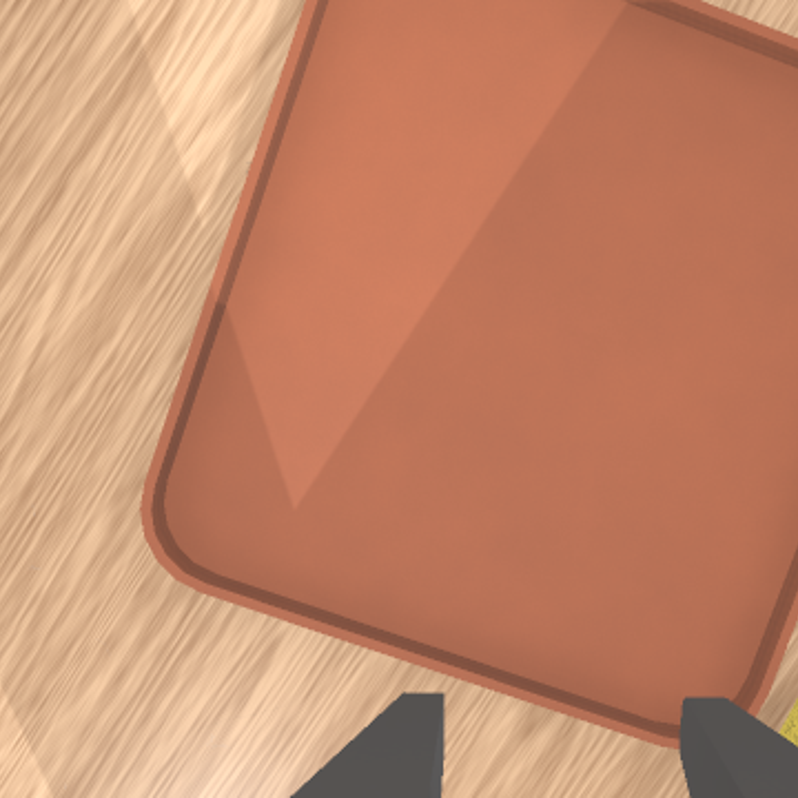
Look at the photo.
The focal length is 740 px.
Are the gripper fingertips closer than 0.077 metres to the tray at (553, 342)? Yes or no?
No.
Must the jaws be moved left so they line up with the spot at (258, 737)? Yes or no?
Yes.
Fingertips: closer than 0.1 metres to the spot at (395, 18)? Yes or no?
No.
